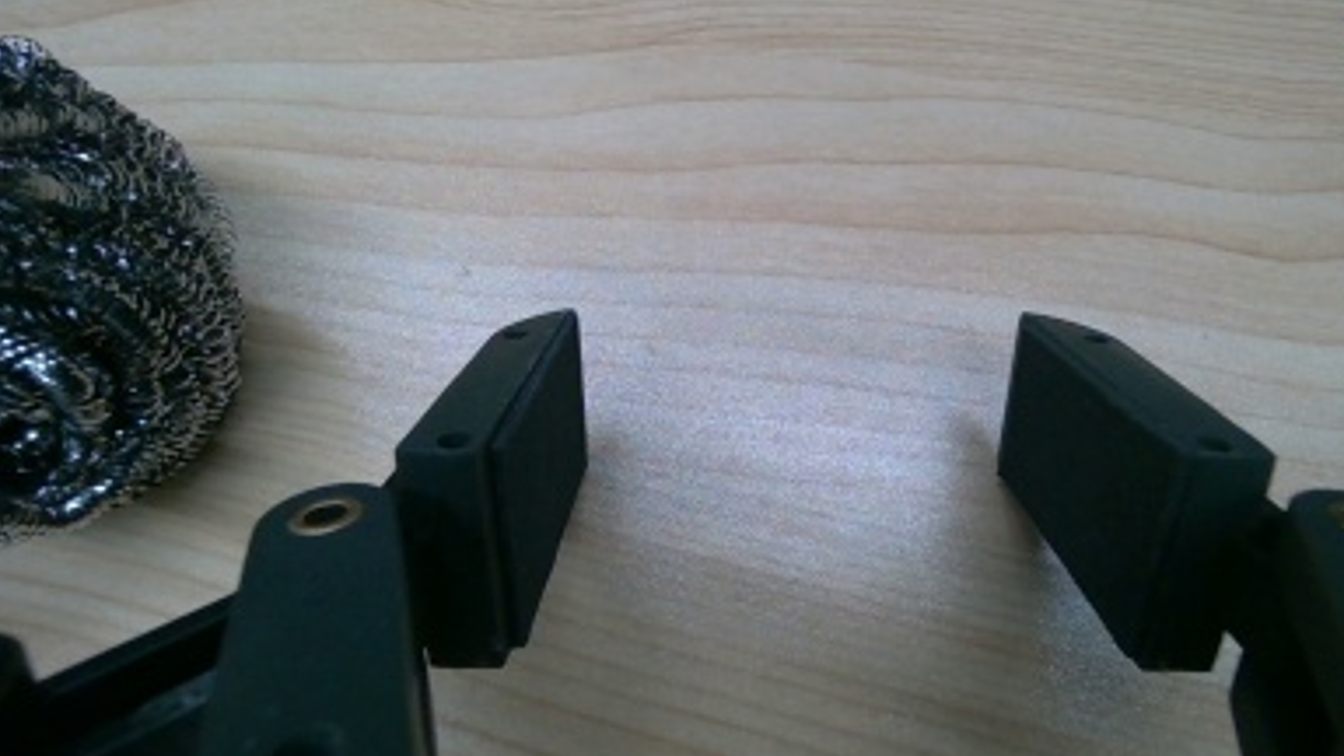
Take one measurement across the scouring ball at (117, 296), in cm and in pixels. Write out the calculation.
Actual span ≈ 5.1 cm
Edges: (117, 103), (117, 505)
Apparent span = 505 − 103 = 402 px
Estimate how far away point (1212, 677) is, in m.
0.09
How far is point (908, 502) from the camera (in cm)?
10.9
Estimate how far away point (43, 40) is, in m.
0.15
